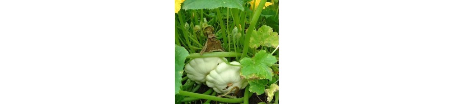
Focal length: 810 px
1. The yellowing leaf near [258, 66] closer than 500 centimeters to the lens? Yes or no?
yes
